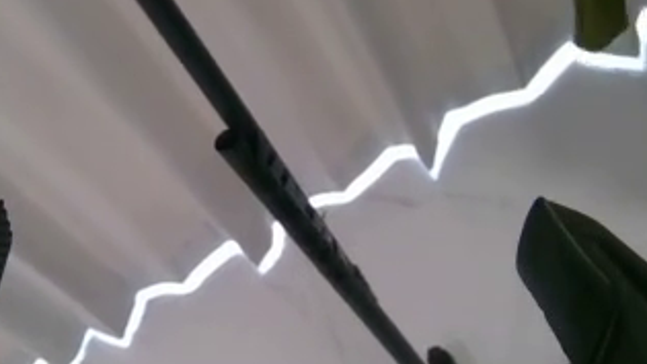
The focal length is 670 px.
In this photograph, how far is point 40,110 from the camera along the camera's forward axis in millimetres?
1100

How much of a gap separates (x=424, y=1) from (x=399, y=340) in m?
0.73

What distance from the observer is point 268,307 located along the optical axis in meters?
1.33

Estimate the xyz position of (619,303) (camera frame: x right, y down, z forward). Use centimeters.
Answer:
(6.9, 2.9, 16.8)

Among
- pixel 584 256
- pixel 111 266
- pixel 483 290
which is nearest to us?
pixel 584 256

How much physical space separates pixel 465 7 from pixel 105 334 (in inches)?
39.06

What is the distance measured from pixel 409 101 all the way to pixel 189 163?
0.44m

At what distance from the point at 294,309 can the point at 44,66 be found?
0.65m

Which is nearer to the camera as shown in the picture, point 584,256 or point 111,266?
point 584,256

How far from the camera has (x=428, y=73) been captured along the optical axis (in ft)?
4.39

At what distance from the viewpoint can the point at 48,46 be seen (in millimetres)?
1034

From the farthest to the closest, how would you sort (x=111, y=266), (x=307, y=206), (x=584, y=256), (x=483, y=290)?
(x=111, y=266) > (x=483, y=290) > (x=307, y=206) > (x=584, y=256)

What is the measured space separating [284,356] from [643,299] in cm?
112.5

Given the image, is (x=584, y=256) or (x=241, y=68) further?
(x=241, y=68)

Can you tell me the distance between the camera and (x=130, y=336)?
4.701 ft

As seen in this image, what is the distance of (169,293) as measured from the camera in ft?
4.82

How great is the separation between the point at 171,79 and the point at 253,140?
0.74 meters

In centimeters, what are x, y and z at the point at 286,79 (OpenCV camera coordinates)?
(-7.2, -18.7, 125.4)

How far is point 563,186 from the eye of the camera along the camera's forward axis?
1.25 metres

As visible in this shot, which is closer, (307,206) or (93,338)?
(307,206)

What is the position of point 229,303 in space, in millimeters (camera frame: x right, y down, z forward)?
(-199, 256, 1384)

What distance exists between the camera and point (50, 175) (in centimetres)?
118.6

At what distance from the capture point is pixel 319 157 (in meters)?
1.38
